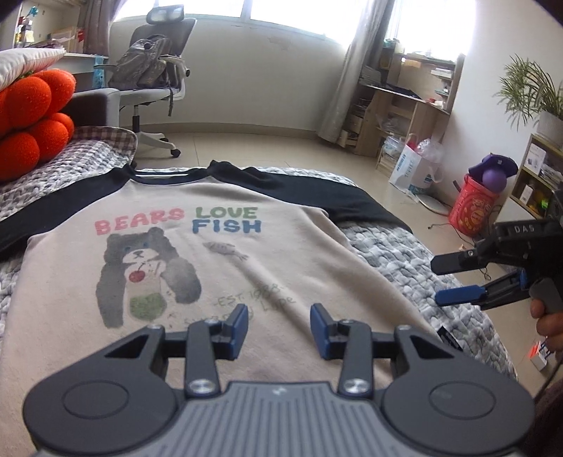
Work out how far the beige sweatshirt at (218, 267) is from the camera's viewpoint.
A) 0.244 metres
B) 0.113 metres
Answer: A)
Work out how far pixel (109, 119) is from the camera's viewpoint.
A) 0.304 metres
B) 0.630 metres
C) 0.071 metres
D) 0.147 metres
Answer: B)
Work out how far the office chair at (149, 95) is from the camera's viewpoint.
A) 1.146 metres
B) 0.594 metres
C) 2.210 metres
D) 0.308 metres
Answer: A)
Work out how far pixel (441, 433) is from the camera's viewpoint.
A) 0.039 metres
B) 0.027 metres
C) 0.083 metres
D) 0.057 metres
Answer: A)
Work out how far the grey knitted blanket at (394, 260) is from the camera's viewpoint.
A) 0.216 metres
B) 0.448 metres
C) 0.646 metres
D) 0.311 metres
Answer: D)
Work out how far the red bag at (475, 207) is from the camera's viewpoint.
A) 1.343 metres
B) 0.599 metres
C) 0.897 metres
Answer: A)
